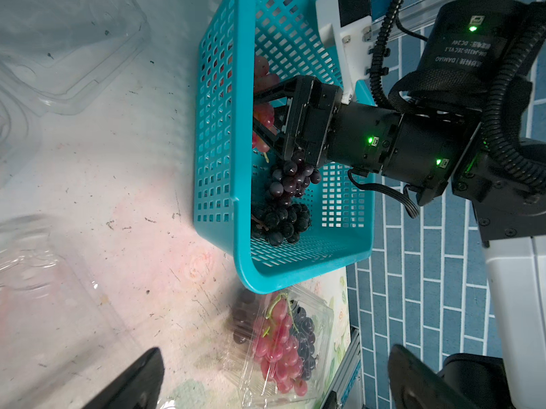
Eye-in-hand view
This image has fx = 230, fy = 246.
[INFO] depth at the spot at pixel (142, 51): 207 mm.
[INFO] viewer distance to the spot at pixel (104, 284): 177 mm.
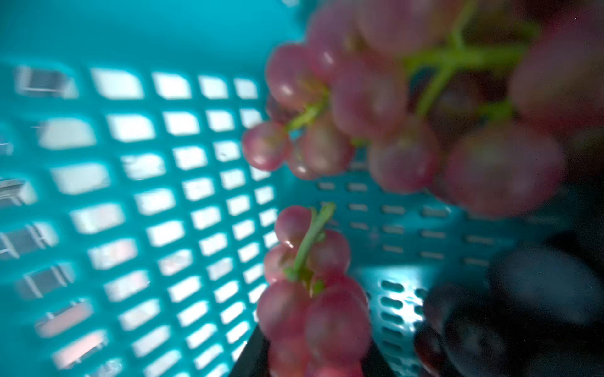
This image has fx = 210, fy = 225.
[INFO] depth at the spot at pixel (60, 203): 63 mm.
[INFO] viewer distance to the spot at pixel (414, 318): 106 mm.
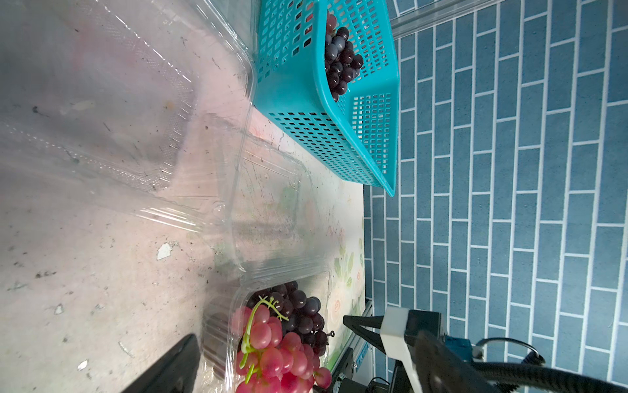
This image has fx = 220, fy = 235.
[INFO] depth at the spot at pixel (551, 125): 467 mm.
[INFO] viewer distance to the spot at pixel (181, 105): 179 mm.
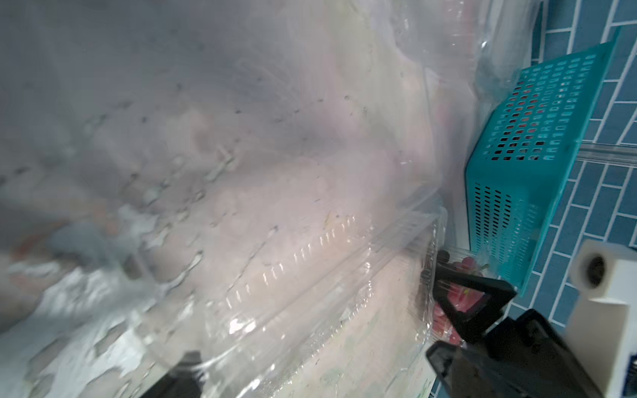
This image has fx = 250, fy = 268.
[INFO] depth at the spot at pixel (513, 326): 204 mm.
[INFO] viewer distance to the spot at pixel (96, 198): 88 mm.
